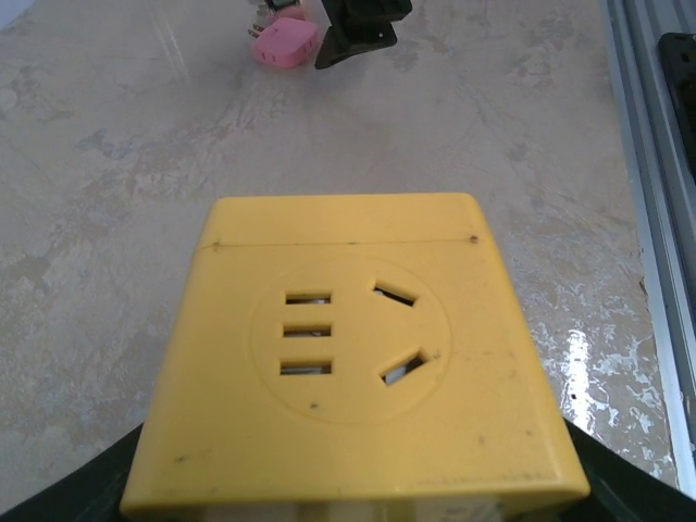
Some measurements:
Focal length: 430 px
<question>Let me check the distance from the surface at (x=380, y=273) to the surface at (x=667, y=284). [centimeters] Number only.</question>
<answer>30.8</answer>
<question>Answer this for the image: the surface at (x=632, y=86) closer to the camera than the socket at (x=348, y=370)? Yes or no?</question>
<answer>No</answer>
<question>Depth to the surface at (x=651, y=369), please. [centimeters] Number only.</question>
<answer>25.7</answer>
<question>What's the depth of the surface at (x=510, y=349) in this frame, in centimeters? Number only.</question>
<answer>6.2</answer>
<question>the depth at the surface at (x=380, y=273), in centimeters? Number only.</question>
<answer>7.2</answer>
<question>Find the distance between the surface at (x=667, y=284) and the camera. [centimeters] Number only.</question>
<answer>29.2</answer>
